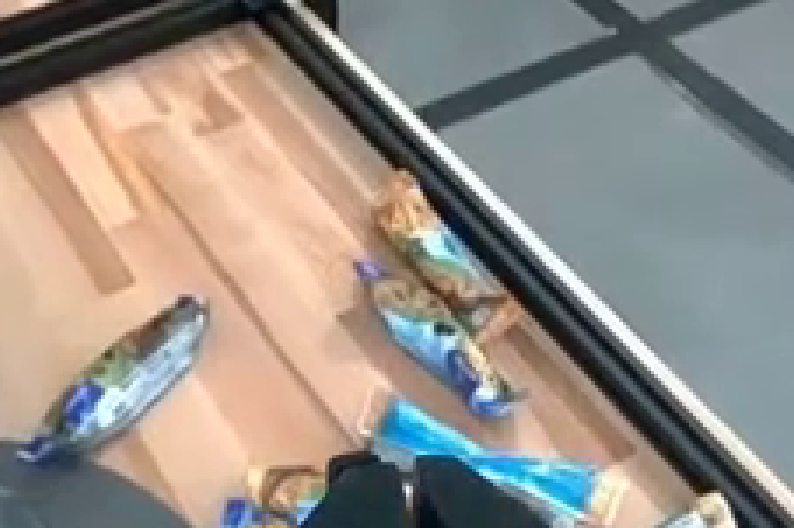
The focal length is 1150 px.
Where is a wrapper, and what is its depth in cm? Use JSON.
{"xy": [152, 358], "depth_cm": 62.4}
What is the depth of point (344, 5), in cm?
234.0
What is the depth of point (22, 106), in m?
0.801
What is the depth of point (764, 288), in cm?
180.1
